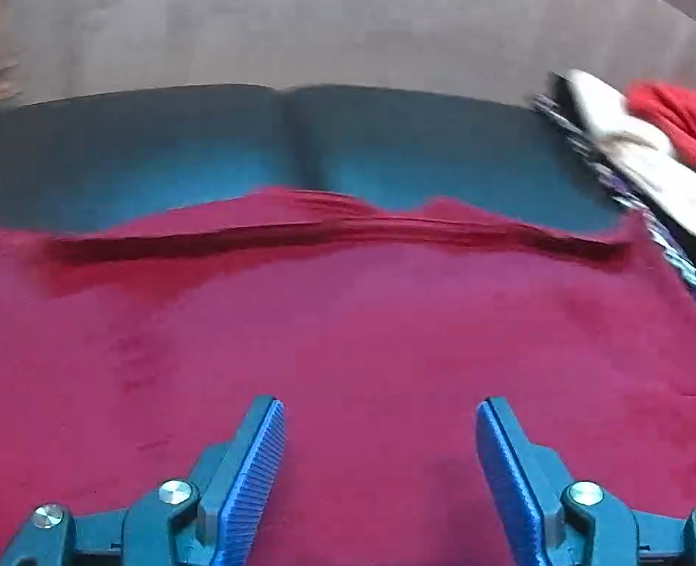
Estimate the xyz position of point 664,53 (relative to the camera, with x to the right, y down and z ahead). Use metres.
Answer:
(0.607, -0.450, 0.639)

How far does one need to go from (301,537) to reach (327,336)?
3.30 inches

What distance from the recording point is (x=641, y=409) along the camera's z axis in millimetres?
179

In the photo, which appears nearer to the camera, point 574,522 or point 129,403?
point 574,522

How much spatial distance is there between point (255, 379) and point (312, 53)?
562mm

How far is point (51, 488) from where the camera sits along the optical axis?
5.18 inches

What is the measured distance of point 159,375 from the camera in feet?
0.543

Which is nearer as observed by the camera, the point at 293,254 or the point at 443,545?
the point at 443,545

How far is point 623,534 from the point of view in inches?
2.50

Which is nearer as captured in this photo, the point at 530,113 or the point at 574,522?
the point at 574,522

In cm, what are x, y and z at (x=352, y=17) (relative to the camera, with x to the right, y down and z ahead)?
(0.1, -37.4, 56.2)

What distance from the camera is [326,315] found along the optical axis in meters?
0.197

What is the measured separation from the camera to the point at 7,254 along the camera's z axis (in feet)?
0.607

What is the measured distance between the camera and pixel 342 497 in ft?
0.496

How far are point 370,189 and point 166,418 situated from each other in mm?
233

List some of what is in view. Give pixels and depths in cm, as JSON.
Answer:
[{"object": "crimson cloth", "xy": [329, 358], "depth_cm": 18.5}, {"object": "dark tabletop", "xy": [169, 138], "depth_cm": 34.3}]

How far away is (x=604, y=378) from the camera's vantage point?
190 mm

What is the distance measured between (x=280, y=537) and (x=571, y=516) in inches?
3.97
